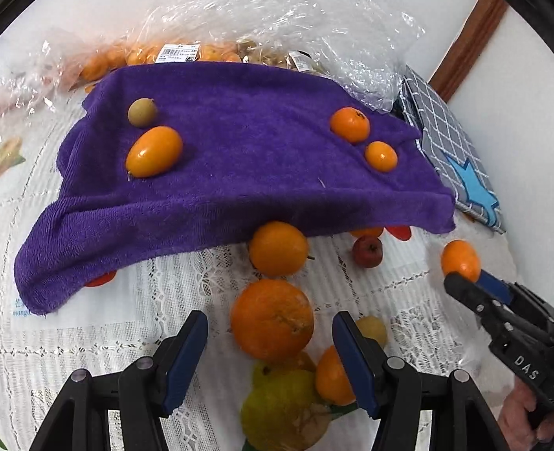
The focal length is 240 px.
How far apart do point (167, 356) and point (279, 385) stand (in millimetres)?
71

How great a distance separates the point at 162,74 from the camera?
0.660 ft

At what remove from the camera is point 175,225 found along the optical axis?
0.379ft

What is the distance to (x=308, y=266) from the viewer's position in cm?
15.7

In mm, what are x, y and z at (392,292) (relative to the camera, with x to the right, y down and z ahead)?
(89, 49, 165)

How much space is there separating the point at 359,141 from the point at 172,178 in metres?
0.190

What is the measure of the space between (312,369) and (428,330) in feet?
0.359

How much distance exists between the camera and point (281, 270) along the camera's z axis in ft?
0.429

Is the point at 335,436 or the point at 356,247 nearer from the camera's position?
the point at 335,436

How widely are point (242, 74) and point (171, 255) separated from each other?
8.73 inches

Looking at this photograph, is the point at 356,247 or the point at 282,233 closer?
the point at 282,233

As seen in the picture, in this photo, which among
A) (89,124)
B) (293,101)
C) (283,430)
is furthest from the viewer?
(293,101)

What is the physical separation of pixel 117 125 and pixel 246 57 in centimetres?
22.7

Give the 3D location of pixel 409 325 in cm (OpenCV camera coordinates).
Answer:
(10.2, 7.2, 15.3)

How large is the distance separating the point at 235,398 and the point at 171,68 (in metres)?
0.295

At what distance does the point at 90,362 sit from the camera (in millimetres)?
82

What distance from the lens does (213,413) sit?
0.296 ft

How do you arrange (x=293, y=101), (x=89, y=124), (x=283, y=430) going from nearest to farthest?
(x=283, y=430), (x=89, y=124), (x=293, y=101)

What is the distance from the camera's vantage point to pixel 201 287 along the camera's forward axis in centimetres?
12.8

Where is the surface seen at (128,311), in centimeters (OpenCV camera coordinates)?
(-8.0, 4.4, 10.6)

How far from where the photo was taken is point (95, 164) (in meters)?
0.122

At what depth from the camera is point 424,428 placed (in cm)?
10.5
